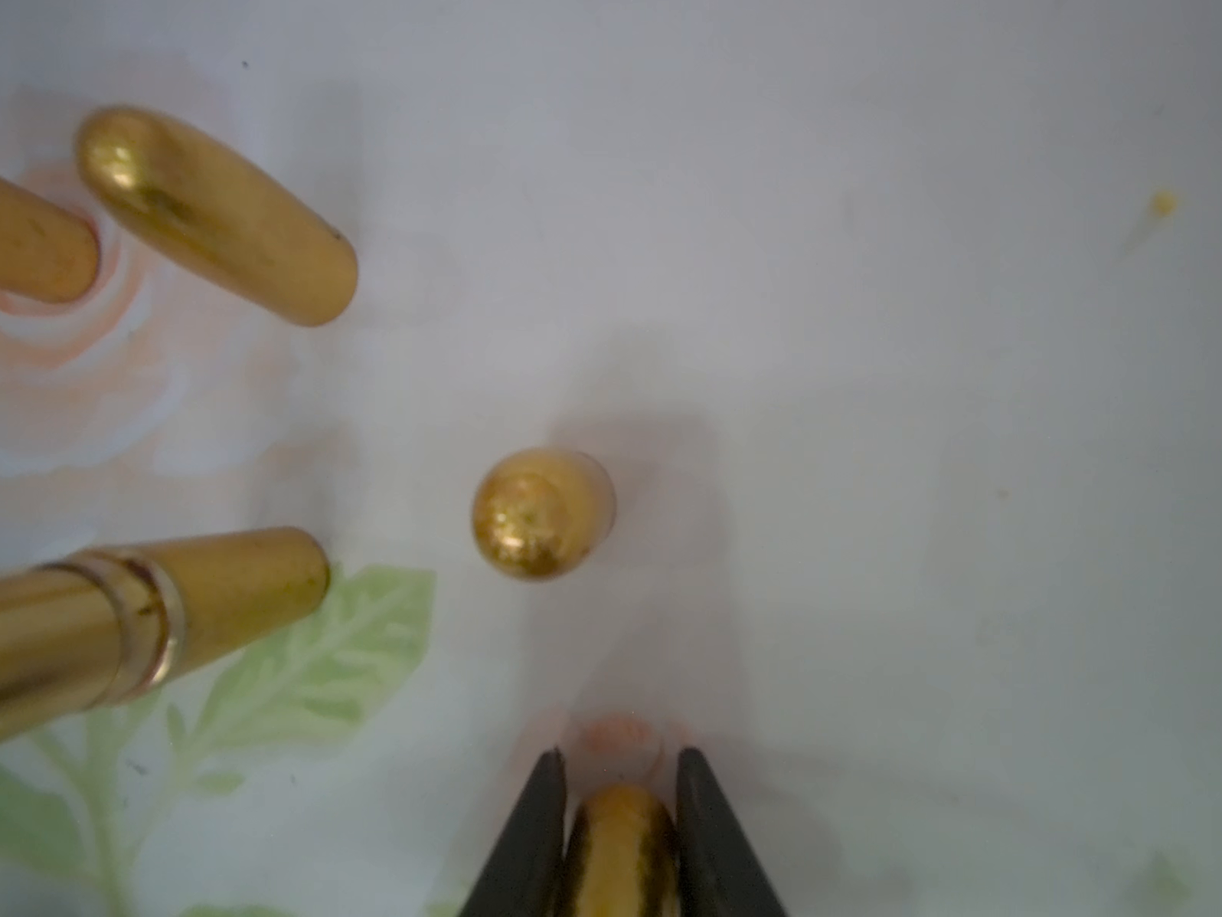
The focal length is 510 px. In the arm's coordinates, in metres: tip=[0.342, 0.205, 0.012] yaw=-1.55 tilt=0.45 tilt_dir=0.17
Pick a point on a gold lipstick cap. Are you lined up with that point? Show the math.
Gold lipstick cap: at (622, 849)
Where the gripper would land: (622, 771)
Gap right in the picture ≈ 0.002 m
Gap up in the picture ≈ -0.002 m
Picture right, in the arm's axes = (cos(yaw), sin(yaw)) = (cos(-1.55), sin(-1.55)) = (0.021, -1.000)
Picture up, in the arm's axes = (-sin(yaw), cos(yaw)) = (1.000, 0.021)
Move = gap right * picture right + gap up * picture up = 0.002 * (0.021, -1.000) + (-0.002) * (1.000, 0.021) = (-0.002, -0.002) m
New position = tip + move = (0.342, 0.205) + (-0.002, -0.002) = (0.340, 0.203) m
Distance to move = sqrt((-0.002)^2 + (-0.002)^2) = 0.003 m
Lined up (within 0.02 m)? 0.003 < 0.02, so yes
